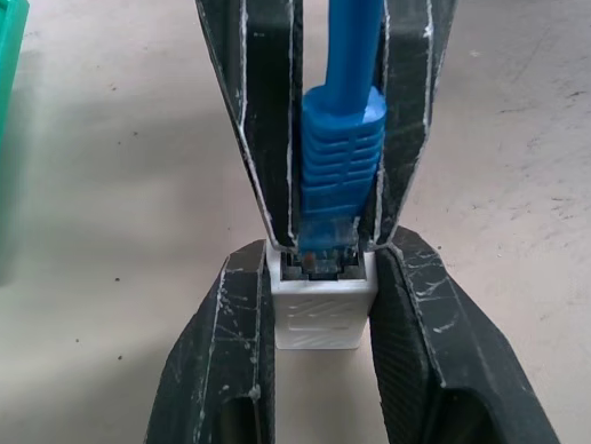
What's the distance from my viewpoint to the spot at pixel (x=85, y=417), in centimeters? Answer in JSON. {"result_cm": 9.3}
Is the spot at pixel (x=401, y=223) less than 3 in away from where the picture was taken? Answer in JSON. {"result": false}
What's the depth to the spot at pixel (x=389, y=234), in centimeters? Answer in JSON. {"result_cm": 6.7}
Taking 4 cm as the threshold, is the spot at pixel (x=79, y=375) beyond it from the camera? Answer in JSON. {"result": true}
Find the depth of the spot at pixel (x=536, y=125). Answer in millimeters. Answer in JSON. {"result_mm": 138}
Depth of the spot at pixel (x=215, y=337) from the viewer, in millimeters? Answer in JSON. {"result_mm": 64}
